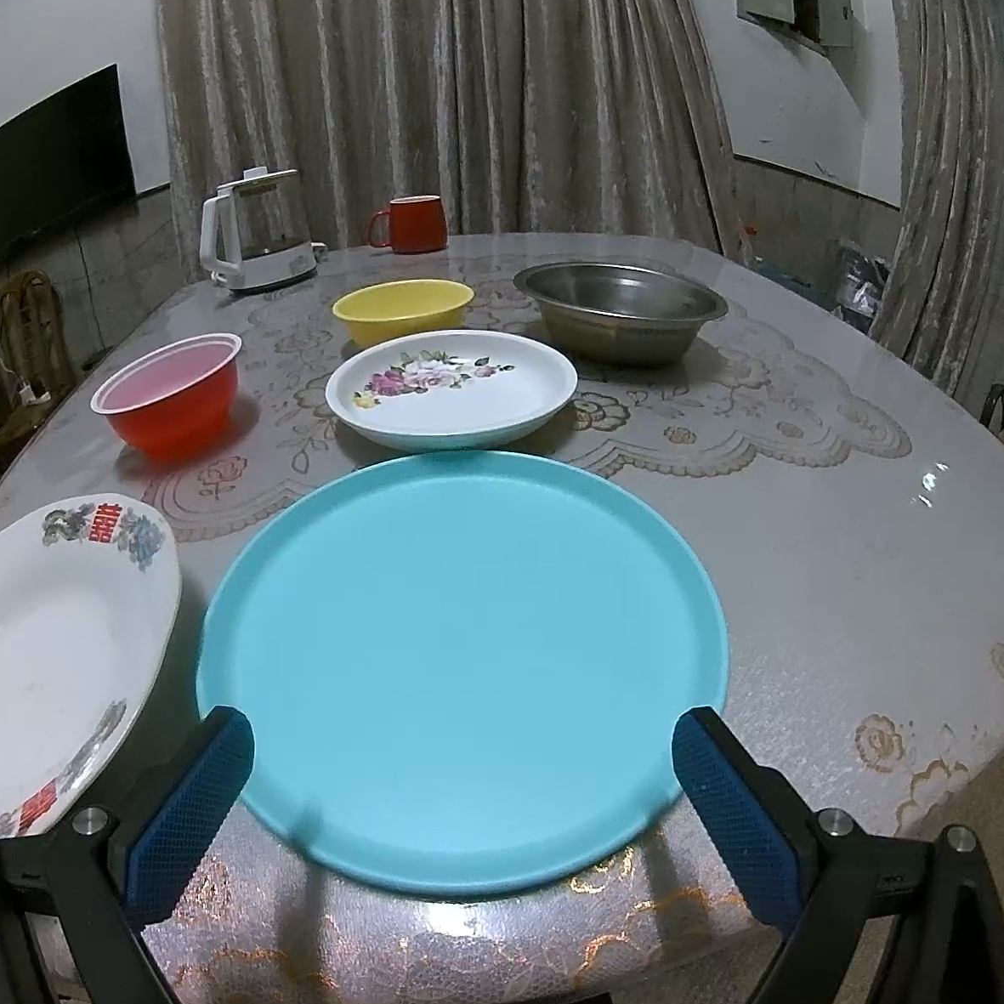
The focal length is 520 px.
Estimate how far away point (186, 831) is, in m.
0.07
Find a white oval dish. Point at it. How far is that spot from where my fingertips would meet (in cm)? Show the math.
Where the fingertips would meet: at (466, 700), depth ~ 12.9 cm
White oval dish: at (453, 388), depth ~ 33.7 cm
Ahead = object depth - fingertip depth = 33.7 - 12.9 = 20.8 cm
Right of the fingertips ~ -0.7 cm
Down from the fingertips ~ -14.8 cm
Total distance = sqrt(ahead**2 + right**2 + down**2) = sqrt(20.8**2 + (-0.7)**2 + (-14.8)**2) = 25.5 cm
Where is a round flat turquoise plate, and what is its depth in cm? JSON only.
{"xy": [466, 686], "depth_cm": 18.1}
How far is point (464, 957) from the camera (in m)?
0.12
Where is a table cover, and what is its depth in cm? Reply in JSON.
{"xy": [857, 558], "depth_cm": 21.7}
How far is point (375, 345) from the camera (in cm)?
38.2
